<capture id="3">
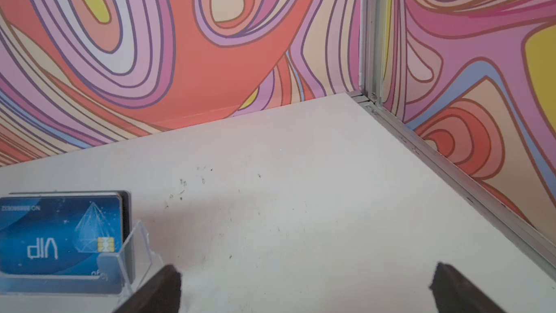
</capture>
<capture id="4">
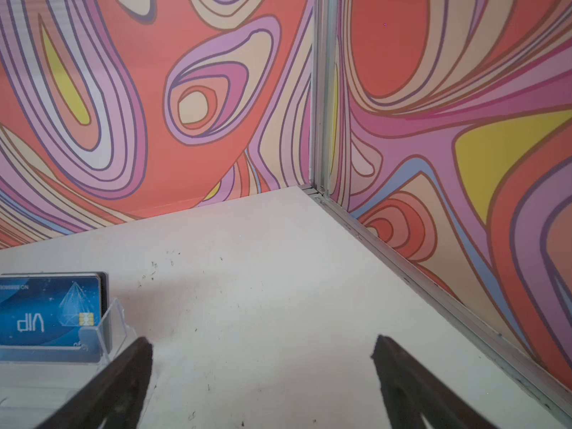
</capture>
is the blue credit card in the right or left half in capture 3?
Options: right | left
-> left
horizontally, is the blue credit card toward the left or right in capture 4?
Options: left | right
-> left
